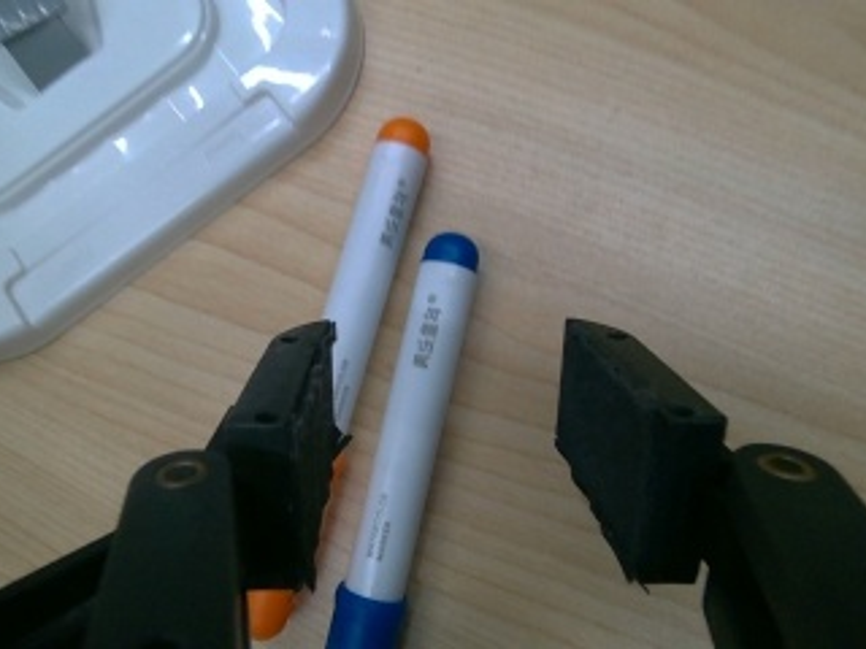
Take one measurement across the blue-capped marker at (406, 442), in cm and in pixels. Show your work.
True size ≈ 1.4 cm
Endpoints: (379, 437), (435, 449)
Apparent size = √((435 − 379)² + (449 − 437)²) = 57 px
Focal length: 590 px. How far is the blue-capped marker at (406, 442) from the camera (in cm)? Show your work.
Depth = focal length × true size ÷ apparent size = 590 × 1.4 ÷ 57 = 14.5 cm
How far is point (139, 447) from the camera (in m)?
0.162
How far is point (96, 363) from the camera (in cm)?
16.8
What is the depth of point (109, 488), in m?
0.161
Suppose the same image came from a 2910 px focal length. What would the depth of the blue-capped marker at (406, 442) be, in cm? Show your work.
Depth = focal length × true size ÷ apparent size = 2910 × 1.4 ÷ 57 = 71.5 cm
